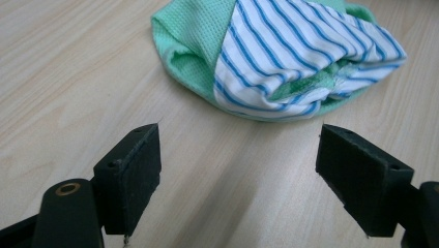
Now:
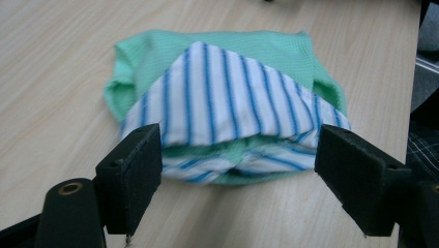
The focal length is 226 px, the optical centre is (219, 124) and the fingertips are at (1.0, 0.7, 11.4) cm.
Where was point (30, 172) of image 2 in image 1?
[87, 113]
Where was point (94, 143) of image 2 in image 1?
[151, 92]
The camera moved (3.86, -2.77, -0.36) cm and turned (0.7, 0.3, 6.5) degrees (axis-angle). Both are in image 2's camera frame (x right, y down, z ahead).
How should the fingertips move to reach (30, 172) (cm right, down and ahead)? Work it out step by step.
Same point in image 1: (87, 113)
Lens distortion: small
With the camera's turn undone = (87, 113) rotated by (-0.7, -0.3, -6.5) degrees = (85, 131)
Disparity in x = 85 - 30 = 55 px
Pixels from centre = 85 - 219 = -134 px
Depth = (focal length * move right - pixels from centre * move ahead) / disparity = (226 * 3.86 - (-134) * (-0.36)) / 55 = (872.36 - 48.24) / 55 = 824.12 / 55 = 15.0 cm
Right of the camera ≈ -12.7 cm
Down from the camera ≈ 3.2 cm
Offset = (right, down, depth) - fingertips = (-12.7, 3.2, 15.0) - (1.0, 0.7, 11.4) = (-13.7, 2.5, 3.6) cm
Between the fingers? no
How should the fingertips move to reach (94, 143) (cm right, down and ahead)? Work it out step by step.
Same point in image 1: (151, 92)
Lens distortion: small
With the camera's turn undone = (151, 92) rotated by (-0.7, -0.3, -6.5) degrees = (147, 103)
Disparity in x = 147 - 94 = 53 px
Pixels from centre = 147 - 219 = -72 px
Depth = (focal length * move right - pixels from centre * move ahead) / disparity = (226 * 3.86 - (-72) * (-0.36)) / 53 = (872.36 - 25.92) / 53 = 846.44 / 53 = 16.0 cm
Right of the camera = (x - centre x) * depth / focal length = (94 - 219) * 16.0 / 226 = -8.8 cm
Down from the camera = (y - centre y) * depth / focal length = (143 - 124) * 16.0 / 226 = 1.3 cm
Offset = (right, down, depth) - fingertips = (-8.8, 1.3, 16.0) - (1.0, 0.7, 11.4) = (-9.8, 0.6, 4.6) cm
Between the fingers? no
